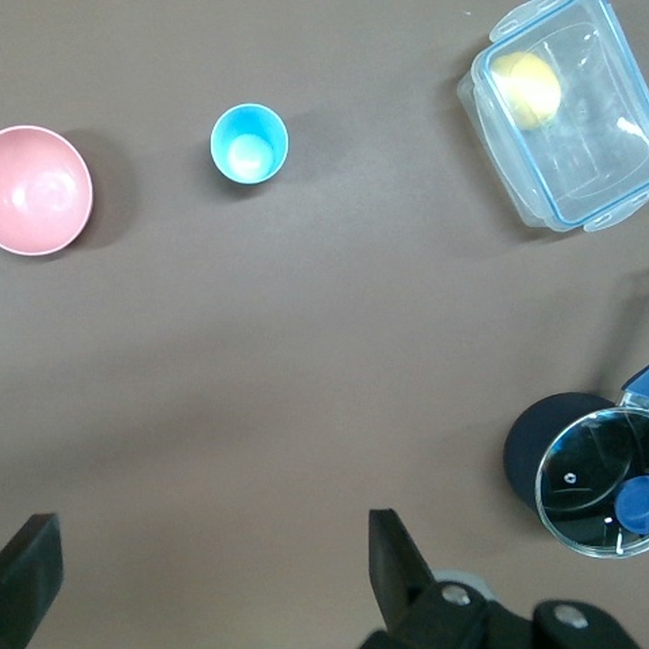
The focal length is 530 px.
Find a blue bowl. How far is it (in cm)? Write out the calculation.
Pixel: (250, 135)
Endpoints: (249, 104), (249, 183)
Span in pixels = 183 − 104 = 79 px
Actual span ≈ 8.6 cm
Depth = focal length × actual span / span in pixels = 530 × 8.6 / 79 = 57.7 cm
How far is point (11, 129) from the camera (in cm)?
54.7
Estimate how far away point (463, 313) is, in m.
0.616
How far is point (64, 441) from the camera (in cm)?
64.6
